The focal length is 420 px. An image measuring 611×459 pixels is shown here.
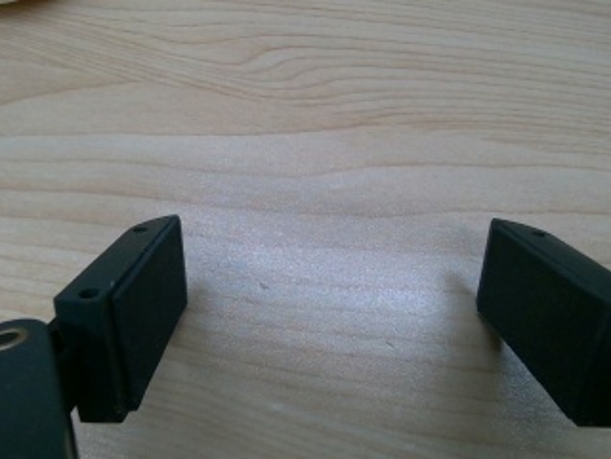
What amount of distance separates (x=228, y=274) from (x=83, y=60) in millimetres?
97

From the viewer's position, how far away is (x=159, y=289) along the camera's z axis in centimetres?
7.6

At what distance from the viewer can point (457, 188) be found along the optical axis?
119mm

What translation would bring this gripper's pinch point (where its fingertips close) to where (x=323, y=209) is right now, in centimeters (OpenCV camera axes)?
(-0.2, -1.2, 0.2)

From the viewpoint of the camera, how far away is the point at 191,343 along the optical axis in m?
0.097

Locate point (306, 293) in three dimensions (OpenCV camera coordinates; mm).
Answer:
(0, 16, 103)

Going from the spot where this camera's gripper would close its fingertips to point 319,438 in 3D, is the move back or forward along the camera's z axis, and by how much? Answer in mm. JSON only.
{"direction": "back", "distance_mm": 25}

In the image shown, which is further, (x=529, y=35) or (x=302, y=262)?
(x=529, y=35)

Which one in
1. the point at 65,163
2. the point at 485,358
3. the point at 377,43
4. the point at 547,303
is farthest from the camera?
the point at 377,43

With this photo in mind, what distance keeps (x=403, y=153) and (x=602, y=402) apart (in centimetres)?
8.0

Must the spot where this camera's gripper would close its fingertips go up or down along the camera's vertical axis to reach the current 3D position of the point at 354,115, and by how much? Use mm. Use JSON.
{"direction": "up", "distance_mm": 42}

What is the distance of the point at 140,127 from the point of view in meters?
0.127

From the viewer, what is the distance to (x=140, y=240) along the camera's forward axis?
7.7 centimetres

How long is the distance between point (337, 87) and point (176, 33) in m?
0.063

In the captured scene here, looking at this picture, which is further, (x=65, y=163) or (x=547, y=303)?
(x=65, y=163)

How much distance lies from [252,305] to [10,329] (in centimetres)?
5.2

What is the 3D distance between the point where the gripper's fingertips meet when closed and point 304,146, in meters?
0.035

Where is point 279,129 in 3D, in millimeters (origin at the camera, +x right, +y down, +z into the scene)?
(-8, -31, 128)

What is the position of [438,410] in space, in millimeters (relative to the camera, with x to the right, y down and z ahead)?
(29, 39, 91)

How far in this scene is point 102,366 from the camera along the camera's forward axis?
6.1 cm

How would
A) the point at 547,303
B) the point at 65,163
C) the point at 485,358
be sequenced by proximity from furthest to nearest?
the point at 65,163 > the point at 485,358 > the point at 547,303

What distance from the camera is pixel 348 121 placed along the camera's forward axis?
0.427 feet

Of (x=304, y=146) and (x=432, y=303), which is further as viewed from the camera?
(x=304, y=146)

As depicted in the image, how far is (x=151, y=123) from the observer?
128 mm

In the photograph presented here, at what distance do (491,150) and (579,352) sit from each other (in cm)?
7.7

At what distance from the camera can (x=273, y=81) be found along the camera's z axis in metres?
0.138
